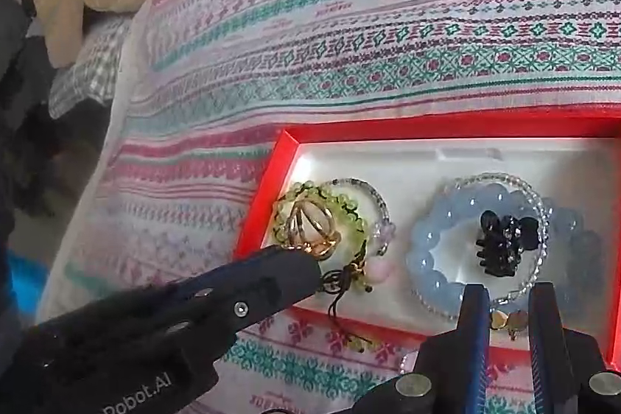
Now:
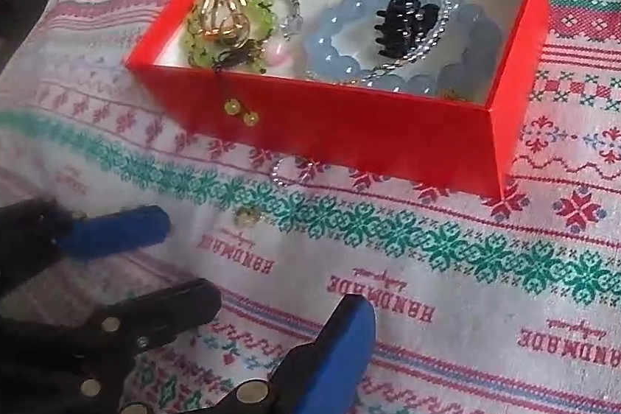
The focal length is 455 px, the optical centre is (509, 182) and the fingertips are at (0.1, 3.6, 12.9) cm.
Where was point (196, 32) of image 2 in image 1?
[285, 241]
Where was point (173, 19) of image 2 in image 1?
[258, 228]
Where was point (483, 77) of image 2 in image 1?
[592, 300]
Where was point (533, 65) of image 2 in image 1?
out of view
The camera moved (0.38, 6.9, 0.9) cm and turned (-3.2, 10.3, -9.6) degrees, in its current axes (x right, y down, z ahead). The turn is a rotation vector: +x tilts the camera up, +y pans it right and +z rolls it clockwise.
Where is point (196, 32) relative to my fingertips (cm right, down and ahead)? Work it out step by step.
Match in image 1: (285, 241)
Lens distortion: too large to triangulate
Estimated depth ≈ 17.2 cm
Right of the camera ≈ -15.1 cm
Down from the camera ≈ -7.3 cm
From the fingertips = (right, down, depth) − fingertips = (-15.1, -7.3, 17.2) − (0.1, 3.6, 12.9) = (-15.2, -10.9, 4.3) cm
Would the fingertips close on that exact spot? no
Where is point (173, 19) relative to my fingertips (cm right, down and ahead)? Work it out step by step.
Match in image 1: (258, 228)
Lens distortion: too large to triangulate
Estimated depth ≈ 17.0 cm
Right of the camera ≈ -16.8 cm
Down from the camera ≈ -8.1 cm
From the fingertips = (right, down, depth) − fingertips = (-16.8, -8.1, 17.0) − (0.1, 3.6, 12.9) = (-16.9, -11.7, 4.1) cm
Would the fingertips close on that exact spot? no
